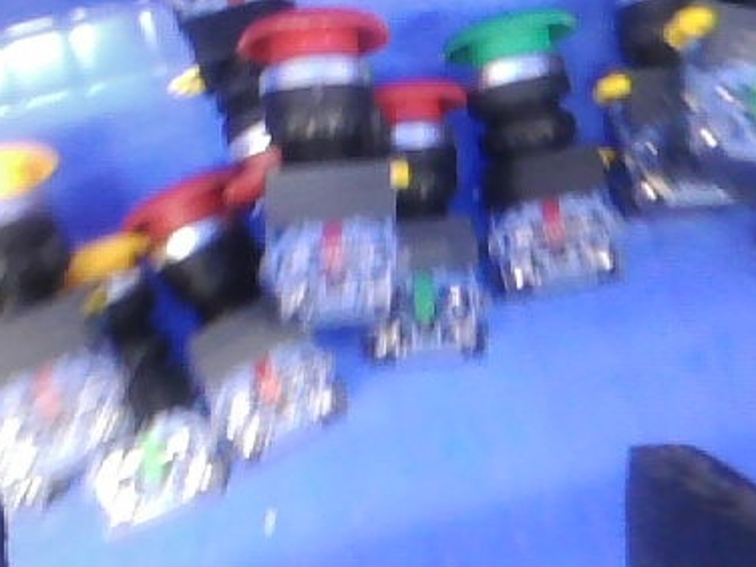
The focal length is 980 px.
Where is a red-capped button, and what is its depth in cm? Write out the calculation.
Pixel: (294, 33)
Endpoints: (239, 41), (385, 26)
Apparent size = √((385 - 239)² + (41 - 26)²) = 147 px
Actual size ≈ 3.7 cm
Distance from the camera = focal length × actual size / apparent size = 980 × 3.7 / 147 = 24.7 cm
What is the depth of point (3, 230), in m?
0.239
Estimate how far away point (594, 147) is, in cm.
27.1
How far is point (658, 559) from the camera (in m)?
0.098
